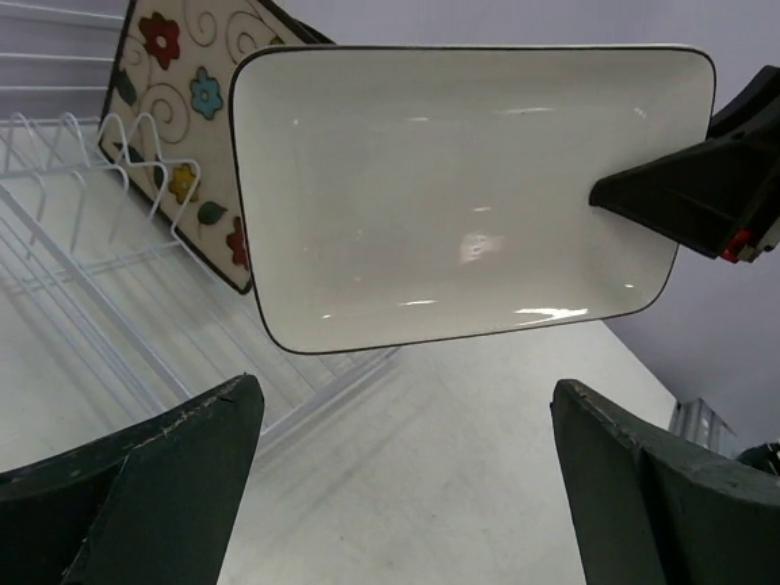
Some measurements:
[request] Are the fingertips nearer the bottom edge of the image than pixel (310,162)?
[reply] Yes
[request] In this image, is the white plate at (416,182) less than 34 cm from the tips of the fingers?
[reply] Yes
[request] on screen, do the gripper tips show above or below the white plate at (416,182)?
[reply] Below
